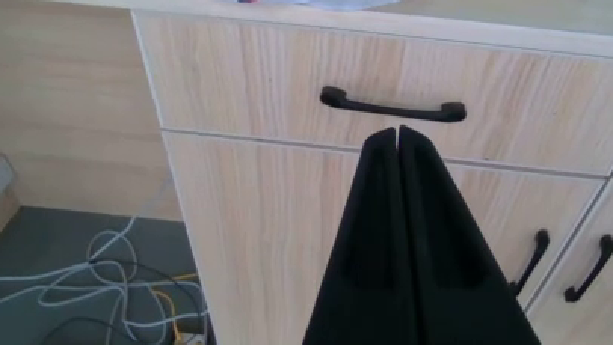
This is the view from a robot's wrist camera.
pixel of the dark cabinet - Dark cabinet not visible.
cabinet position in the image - 257,229
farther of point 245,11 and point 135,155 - Point 135,155.
